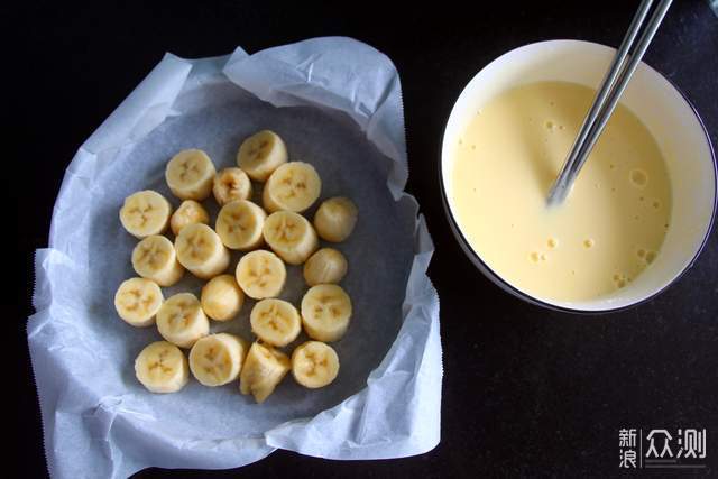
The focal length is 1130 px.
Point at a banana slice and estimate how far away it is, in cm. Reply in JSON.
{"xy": [263, 371], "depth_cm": 67.2}
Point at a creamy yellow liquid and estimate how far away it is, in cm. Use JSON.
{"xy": [590, 210], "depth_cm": 67.0}
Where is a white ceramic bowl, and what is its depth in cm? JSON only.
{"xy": [653, 114], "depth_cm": 67.1}
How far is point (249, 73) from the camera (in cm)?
71.0
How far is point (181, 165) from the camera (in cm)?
71.3
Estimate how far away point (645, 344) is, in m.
0.687
